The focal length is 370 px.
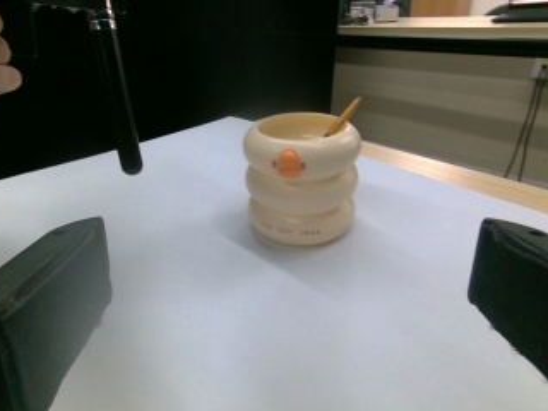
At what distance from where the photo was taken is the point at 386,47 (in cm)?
116.7

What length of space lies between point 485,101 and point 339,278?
1338 mm

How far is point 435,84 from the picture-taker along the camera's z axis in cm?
145.4

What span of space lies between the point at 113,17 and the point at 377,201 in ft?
1.010

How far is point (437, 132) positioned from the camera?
59.77 inches

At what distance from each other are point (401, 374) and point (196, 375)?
12.2cm

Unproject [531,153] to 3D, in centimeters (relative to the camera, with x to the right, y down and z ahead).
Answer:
(88.8, -18.1, 132.3)

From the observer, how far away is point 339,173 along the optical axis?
31.0 centimetres

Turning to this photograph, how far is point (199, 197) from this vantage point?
42.9 cm

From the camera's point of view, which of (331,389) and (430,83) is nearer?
(331,389)

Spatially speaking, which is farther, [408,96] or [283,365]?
[408,96]

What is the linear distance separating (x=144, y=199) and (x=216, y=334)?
0.231 meters

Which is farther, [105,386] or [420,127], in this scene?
[420,127]

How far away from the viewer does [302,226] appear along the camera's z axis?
0.319 metres

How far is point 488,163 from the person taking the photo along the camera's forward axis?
4.684ft

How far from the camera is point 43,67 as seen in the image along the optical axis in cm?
71.0

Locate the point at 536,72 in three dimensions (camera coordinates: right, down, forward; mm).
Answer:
(831, -421, 1213)

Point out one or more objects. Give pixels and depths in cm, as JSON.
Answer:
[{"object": "brush handle", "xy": [120, 95], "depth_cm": 18.7}, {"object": "holder", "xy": [303, 180], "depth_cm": 29.7}]
